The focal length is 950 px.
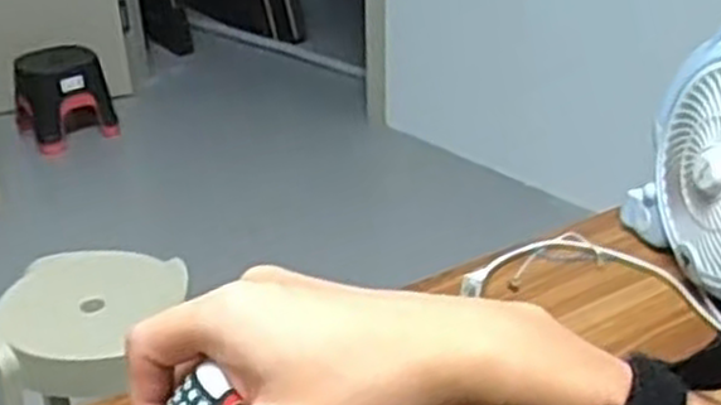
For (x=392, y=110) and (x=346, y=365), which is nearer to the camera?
(x=346, y=365)

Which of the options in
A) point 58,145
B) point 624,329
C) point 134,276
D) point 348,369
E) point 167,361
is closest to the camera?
point 348,369

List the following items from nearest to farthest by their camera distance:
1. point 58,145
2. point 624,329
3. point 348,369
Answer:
point 348,369 → point 624,329 → point 58,145

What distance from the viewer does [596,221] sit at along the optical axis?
3.235 ft

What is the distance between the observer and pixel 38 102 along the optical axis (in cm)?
281.3

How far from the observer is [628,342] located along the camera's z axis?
0.804m

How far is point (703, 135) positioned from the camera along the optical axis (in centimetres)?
82.8

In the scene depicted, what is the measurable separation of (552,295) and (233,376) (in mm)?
579

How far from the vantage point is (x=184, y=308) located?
0.346 metres

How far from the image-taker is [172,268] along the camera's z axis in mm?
1415

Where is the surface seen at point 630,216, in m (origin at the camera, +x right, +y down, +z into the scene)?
(0.273, 0.014, 0.944)

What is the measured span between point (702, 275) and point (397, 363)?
1.910 feet

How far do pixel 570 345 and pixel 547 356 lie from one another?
0.013 metres

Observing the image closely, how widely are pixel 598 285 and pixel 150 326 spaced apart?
2.002 ft

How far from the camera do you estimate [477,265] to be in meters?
0.898

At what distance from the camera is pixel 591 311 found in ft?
2.821

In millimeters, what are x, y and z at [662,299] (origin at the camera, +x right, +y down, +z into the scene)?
(278, 89, 857)

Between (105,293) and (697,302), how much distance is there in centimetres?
85.5

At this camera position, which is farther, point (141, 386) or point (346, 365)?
point (141, 386)

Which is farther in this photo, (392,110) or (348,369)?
(392,110)

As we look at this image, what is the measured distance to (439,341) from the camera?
1.076 feet

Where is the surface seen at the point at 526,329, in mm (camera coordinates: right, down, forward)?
(59, 46, 336)

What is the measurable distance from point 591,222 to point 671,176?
133 mm
